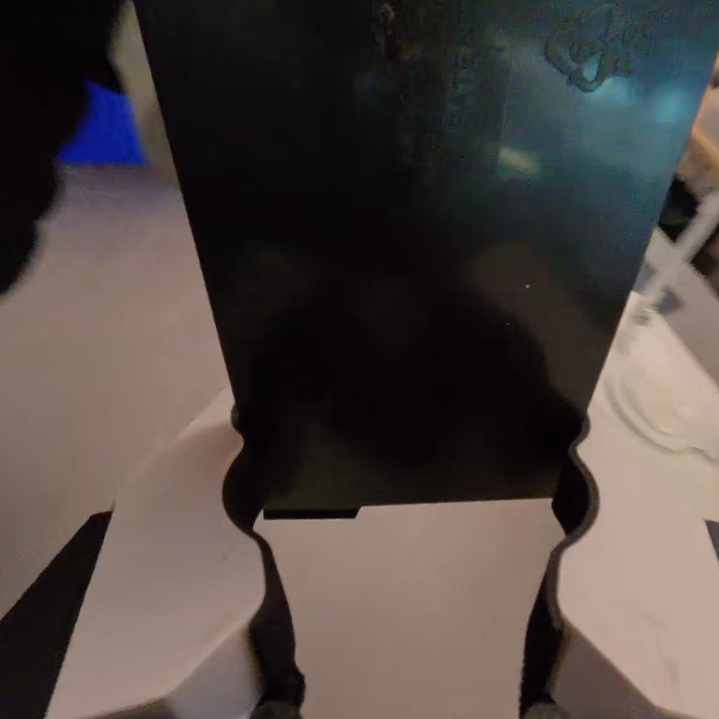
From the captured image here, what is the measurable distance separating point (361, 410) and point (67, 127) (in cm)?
11.9

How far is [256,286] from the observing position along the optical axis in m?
0.09

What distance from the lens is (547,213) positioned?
83 mm

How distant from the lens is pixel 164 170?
0.15 metres

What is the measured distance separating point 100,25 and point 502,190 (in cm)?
11.5

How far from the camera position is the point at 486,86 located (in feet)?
0.24

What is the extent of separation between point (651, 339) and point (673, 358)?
0.080ft

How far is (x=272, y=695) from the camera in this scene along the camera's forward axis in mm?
203

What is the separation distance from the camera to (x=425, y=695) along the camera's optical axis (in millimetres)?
220

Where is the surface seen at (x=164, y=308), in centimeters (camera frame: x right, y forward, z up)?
(-10.8, 31.9, 2.4)

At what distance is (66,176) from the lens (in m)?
0.36

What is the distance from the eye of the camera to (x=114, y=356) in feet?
0.95

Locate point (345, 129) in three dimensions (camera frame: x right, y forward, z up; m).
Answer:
(-0.001, 0.077, 0.030)

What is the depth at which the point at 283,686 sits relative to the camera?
0.20m

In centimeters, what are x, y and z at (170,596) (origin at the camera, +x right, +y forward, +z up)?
(-2.6, 7.2, -3.4)
